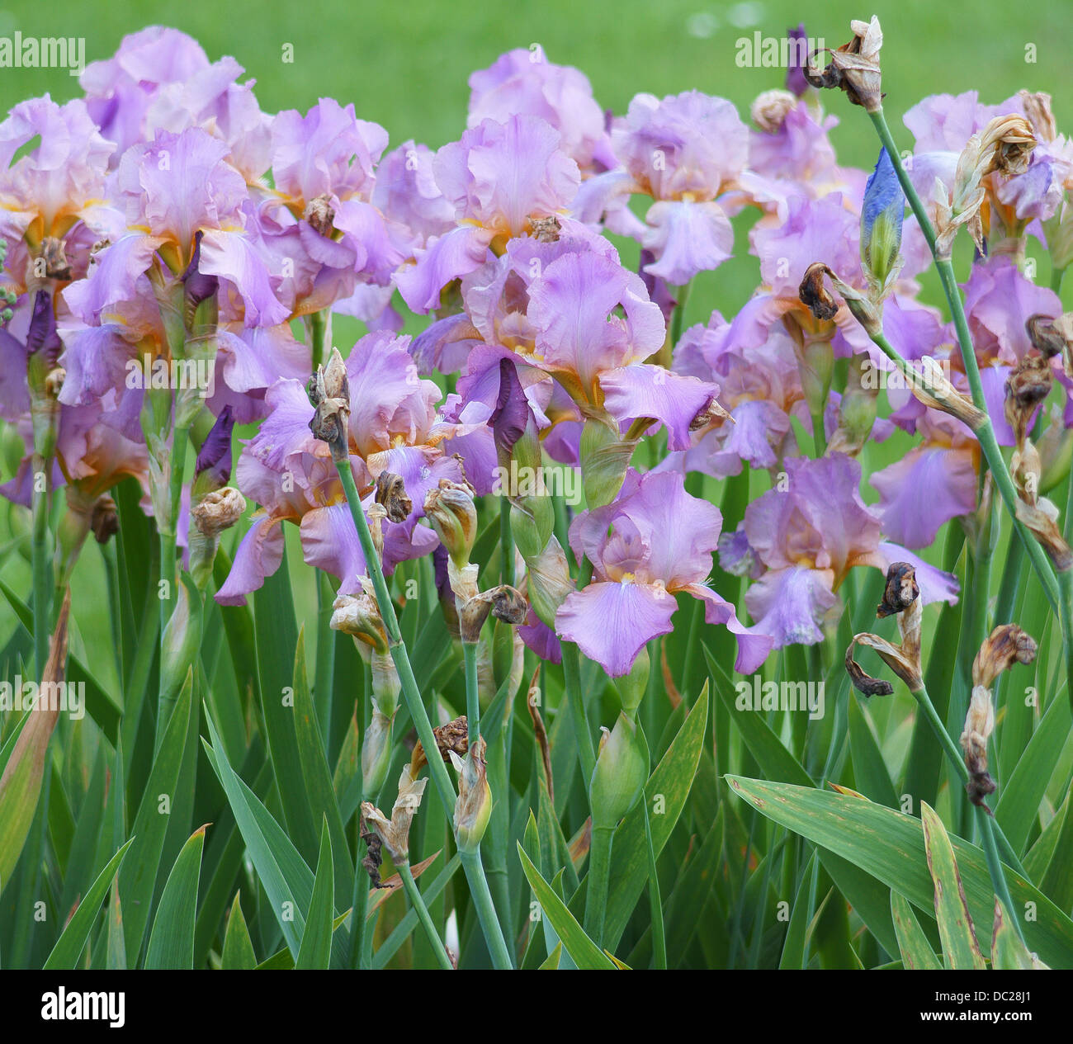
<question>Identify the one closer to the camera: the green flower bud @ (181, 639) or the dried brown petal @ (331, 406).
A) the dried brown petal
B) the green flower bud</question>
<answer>A</answer>
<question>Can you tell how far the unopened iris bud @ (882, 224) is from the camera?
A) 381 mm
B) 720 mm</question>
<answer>B</answer>
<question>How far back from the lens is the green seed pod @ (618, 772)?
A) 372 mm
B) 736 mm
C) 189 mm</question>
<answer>B</answer>
